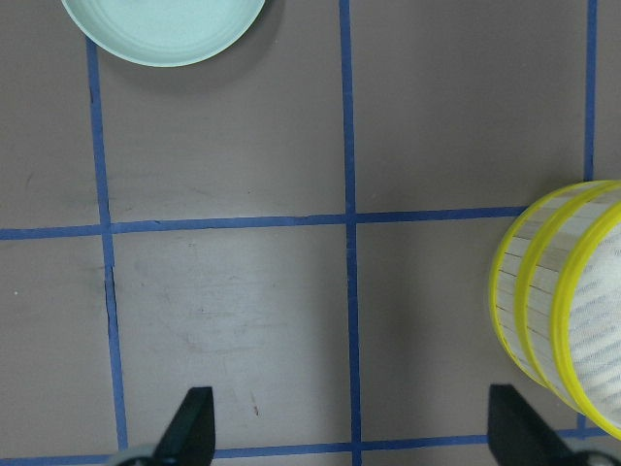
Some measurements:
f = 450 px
### In this picture, how far from the camera is the spot at (280, 287)? Use cm. Format: JSON
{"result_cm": 45}

### Which is farther out, the spot at (501, 406) or the spot at (464, 303)? Format: JSON
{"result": "spot at (464, 303)"}

### how far is the spot at (19, 127) from the spot at (152, 224) in real life
Use cm. Format: JSON
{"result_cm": 16}

### camera to the spot at (517, 164) distance pls
Use cm. Format: JSON
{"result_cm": 45}

### Depth to the spot at (152, 224), please. Use cm. Format: JSON
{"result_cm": 44}

### Length of the straight line joining the spot at (501, 406) and the spot at (517, 164)? Use cm. Format: JSON
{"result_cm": 37}

### Camera distance of the spot at (136, 183)? Use cm. Format: JSON
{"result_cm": 44}

### How far does the spot at (19, 127) lie from the point of view of this shot? Use cm. Format: JSON
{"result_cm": 43}

